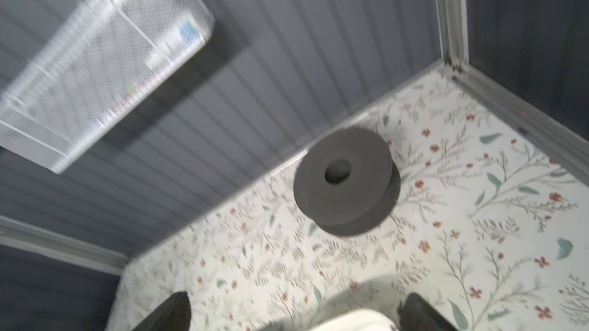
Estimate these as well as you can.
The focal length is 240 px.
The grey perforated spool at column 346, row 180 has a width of 7.9 inches.
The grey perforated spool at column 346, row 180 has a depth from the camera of 17.0 inches.
